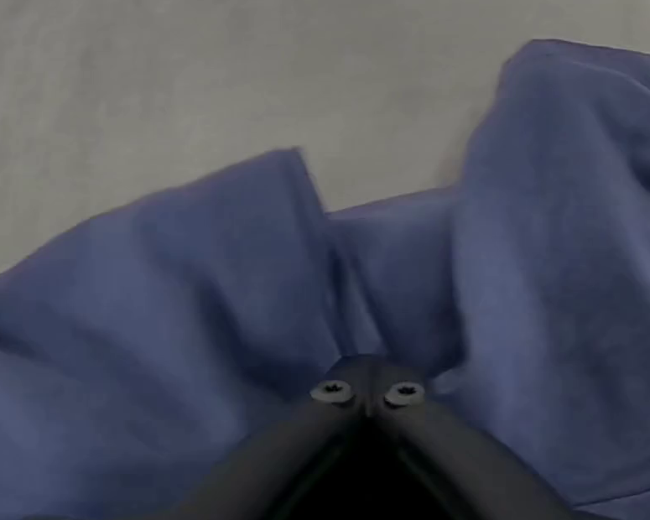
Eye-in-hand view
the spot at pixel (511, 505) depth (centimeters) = 6.2
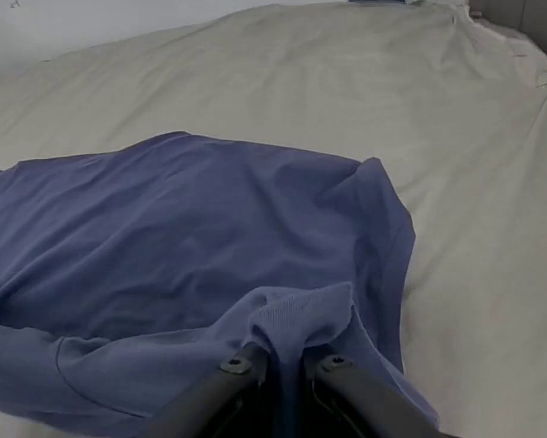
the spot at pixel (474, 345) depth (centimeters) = 21.5
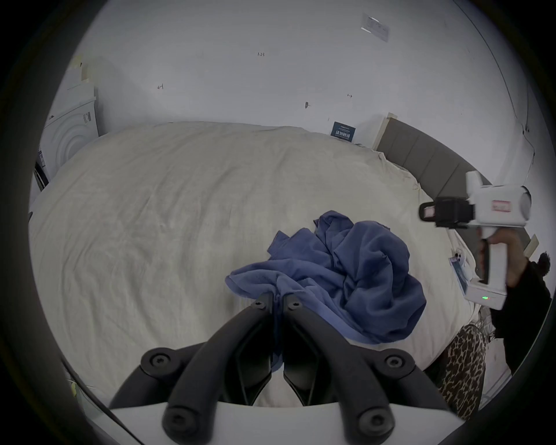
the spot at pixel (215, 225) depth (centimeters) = 27.9
